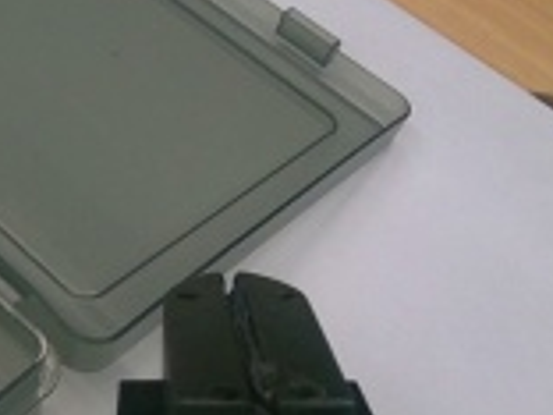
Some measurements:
- Which of the spot at x=363, y=133 and the spot at x=494, y=370 is at the greater distance from the camera?
- The spot at x=363, y=133
- The spot at x=281, y=111 is how far from the camera in inches? Don't use digits.
- Nine inches
- Find the distance between the spot at x=427, y=164 and the camera. Report lengths in inches. Don't use digits.
- Ten inches
- Range to the spot at x=303, y=218 in inches? Don't use digits.
- Nine inches
- Let me know whether the spot at x=203, y=147 is farther from the camera than 4 inches. Reply YES or NO.
- YES
